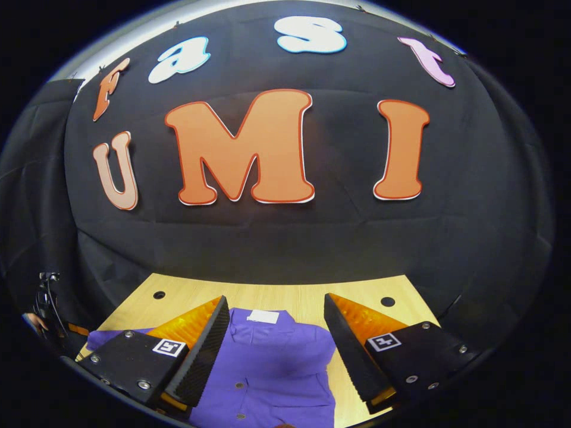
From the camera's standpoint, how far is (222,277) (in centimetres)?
64.7

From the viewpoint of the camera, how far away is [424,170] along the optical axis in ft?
1.344

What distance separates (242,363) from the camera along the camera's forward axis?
30.8 centimetres

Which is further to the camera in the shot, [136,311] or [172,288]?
[172,288]

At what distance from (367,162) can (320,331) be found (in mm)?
509

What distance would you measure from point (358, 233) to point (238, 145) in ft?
1.349

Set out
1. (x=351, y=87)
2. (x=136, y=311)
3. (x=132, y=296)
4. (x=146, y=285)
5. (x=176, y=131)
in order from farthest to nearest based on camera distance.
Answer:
(x=146, y=285), (x=132, y=296), (x=136, y=311), (x=176, y=131), (x=351, y=87)

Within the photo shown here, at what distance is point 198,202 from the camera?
478 mm

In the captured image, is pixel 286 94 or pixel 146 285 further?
pixel 146 285

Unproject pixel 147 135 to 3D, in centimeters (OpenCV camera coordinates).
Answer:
(-37.1, -25.2, 38.2)

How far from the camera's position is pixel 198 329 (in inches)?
3.42

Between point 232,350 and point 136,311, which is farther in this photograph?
point 136,311

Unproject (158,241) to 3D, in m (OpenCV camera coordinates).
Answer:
(-0.442, 0.105, 0.561)

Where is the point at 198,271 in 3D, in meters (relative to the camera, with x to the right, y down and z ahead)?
(-0.324, 0.246, 0.638)

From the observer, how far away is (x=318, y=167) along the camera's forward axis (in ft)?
1.391

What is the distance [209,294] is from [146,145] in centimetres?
60.3

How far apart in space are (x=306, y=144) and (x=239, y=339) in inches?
22.64

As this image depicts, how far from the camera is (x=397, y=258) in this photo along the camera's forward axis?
1.891 ft

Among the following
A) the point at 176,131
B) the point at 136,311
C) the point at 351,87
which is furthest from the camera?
the point at 136,311

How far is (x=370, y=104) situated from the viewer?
34.0cm

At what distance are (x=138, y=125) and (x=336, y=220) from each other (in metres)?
0.637

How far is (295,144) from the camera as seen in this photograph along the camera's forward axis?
0.396 meters

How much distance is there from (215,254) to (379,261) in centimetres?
55.4
